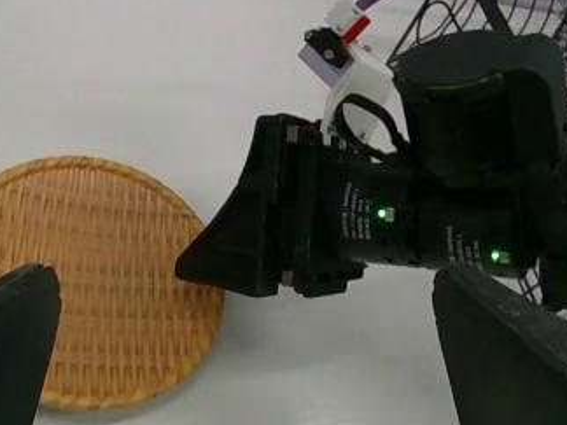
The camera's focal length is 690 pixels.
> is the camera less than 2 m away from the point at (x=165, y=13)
yes
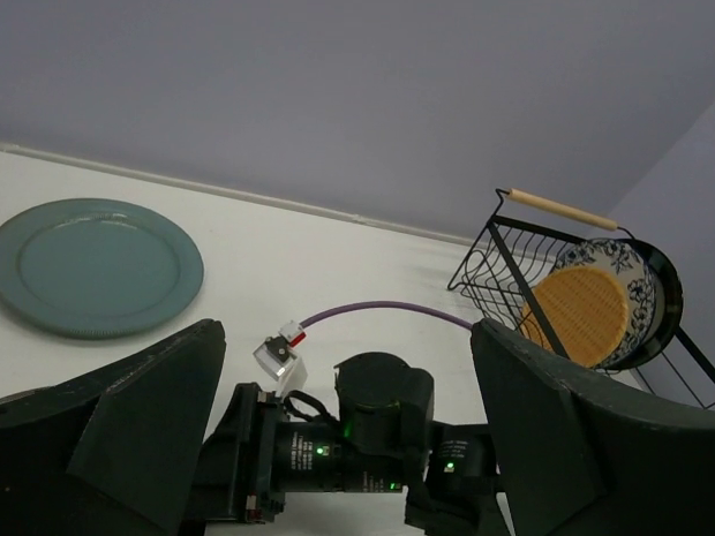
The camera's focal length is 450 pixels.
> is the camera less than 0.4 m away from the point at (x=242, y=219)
no
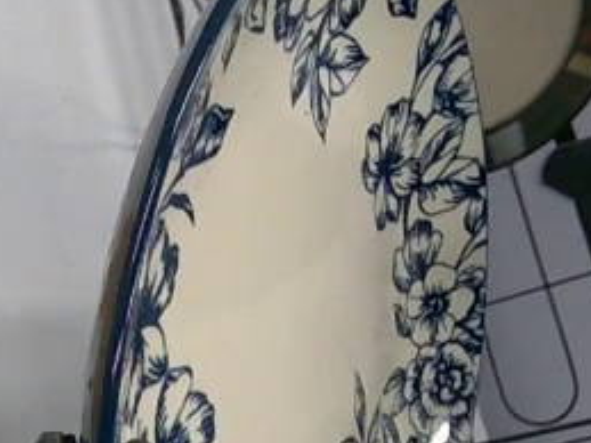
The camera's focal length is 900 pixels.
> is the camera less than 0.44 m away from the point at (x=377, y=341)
yes
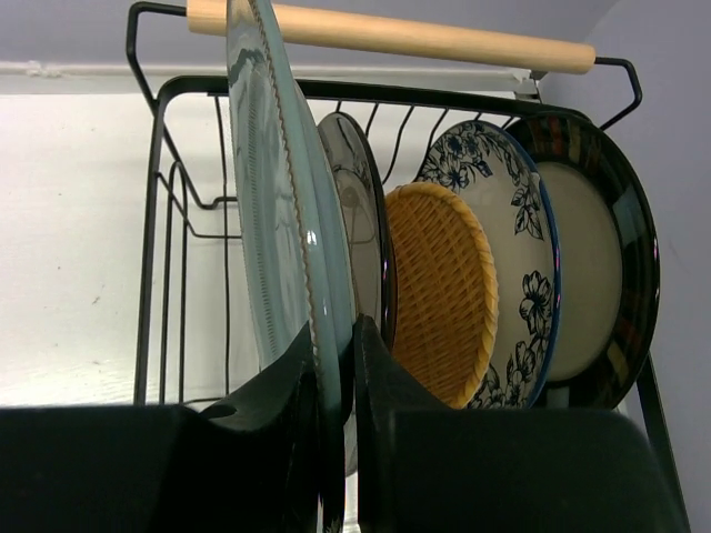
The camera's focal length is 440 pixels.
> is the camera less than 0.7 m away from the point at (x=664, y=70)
yes
